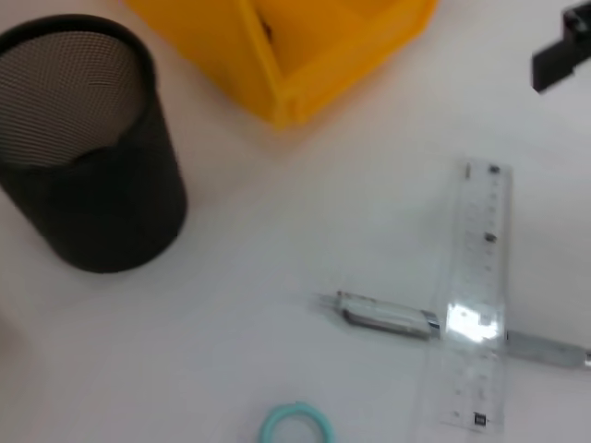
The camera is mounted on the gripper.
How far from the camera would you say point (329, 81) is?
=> It's 12.0 in away.
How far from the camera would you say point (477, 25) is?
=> It's 15.3 in away.
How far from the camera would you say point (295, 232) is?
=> It's 12.3 in away.
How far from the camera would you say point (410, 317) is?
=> It's 11.2 in away.
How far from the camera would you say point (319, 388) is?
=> It's 10.8 in away.
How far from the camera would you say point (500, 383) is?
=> It's 10.9 in away.
